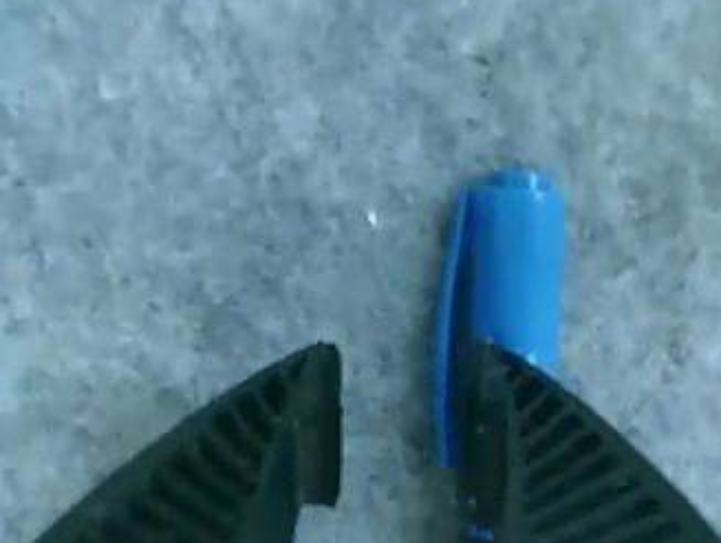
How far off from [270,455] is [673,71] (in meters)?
0.071

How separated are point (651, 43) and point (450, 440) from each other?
0.193 ft

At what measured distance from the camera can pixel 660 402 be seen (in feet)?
0.437

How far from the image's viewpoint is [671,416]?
0.437ft

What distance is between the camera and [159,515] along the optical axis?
0.326ft

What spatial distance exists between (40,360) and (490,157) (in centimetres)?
6.5

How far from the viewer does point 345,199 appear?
0.131m

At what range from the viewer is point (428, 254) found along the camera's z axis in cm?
13.2

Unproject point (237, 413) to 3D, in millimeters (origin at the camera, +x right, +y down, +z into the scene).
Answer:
(-14, 16, 114)

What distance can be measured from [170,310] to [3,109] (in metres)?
0.034

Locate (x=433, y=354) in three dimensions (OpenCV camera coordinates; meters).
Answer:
(0.010, 0.011, 0.132)

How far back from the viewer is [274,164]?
13.1 centimetres

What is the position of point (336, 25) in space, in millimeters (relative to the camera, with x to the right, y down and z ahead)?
(-3, -32, 128)

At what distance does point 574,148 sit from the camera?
0.129m

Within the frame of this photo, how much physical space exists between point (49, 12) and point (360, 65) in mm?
41

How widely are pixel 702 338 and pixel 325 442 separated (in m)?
0.052

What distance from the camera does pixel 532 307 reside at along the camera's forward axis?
0.417ft

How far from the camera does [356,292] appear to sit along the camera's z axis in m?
0.133
